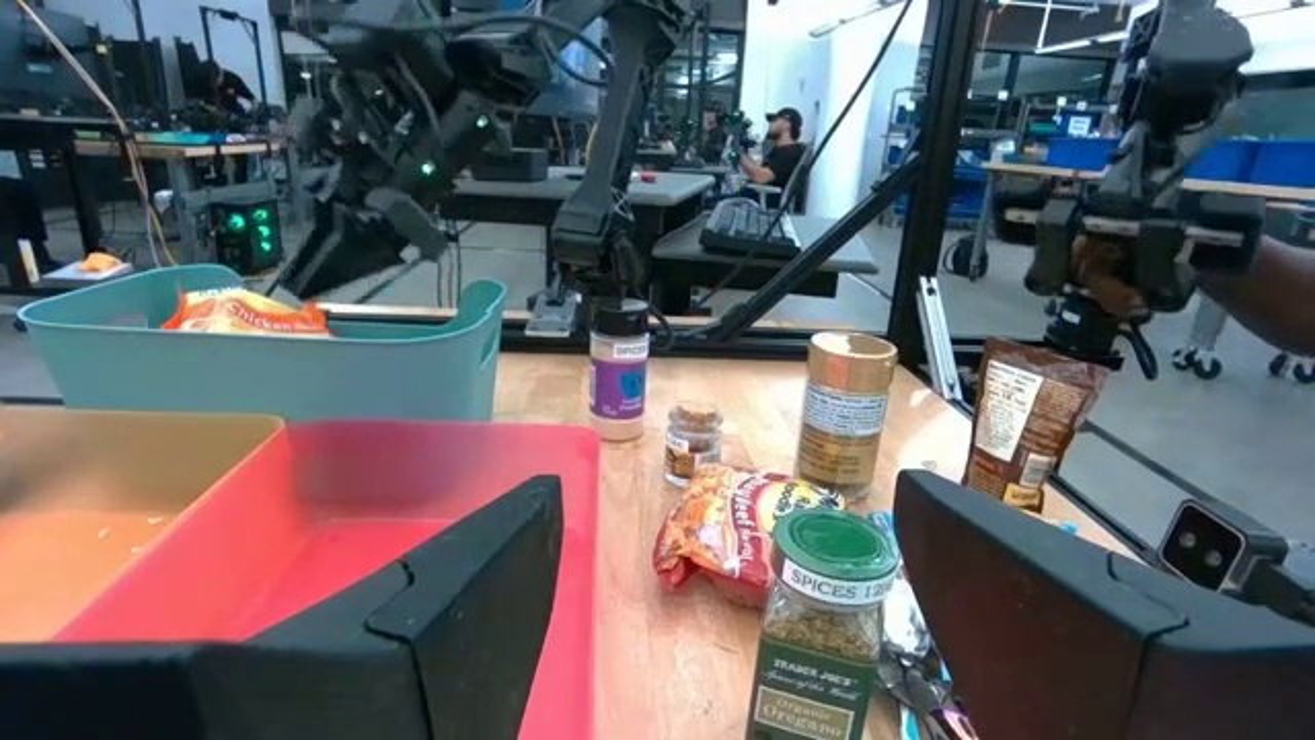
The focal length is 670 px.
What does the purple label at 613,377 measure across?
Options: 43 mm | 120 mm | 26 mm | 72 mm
43 mm
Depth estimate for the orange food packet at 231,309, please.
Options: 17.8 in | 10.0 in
17.8 in
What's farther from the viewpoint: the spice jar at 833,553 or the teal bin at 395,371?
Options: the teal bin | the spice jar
the teal bin
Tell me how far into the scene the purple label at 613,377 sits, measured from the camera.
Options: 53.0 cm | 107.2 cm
53.0 cm
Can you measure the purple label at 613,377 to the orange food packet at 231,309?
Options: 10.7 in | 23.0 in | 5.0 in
10.7 in
